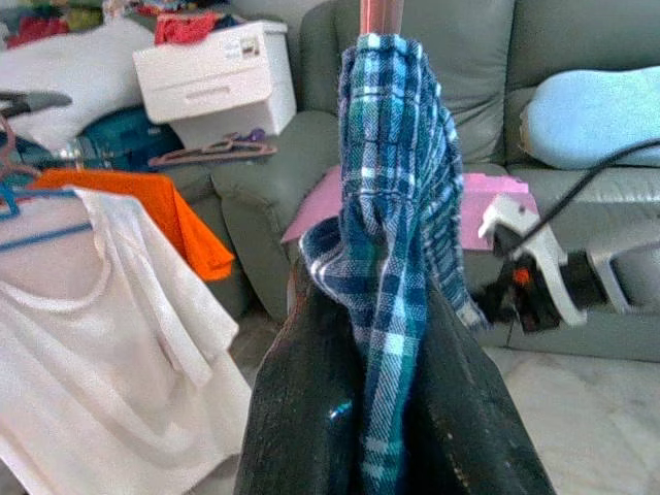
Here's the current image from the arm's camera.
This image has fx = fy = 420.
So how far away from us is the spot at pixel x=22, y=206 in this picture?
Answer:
approx. 0.591 meters
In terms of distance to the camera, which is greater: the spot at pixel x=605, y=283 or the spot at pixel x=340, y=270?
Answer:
the spot at pixel x=605, y=283
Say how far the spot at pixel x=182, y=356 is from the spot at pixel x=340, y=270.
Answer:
approx. 0.733 meters
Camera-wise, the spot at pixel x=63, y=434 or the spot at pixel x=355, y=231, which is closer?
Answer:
the spot at pixel x=355, y=231
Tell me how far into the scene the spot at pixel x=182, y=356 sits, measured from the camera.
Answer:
approx. 0.725 meters
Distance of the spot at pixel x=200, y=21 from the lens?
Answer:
approx. 1.121 meters
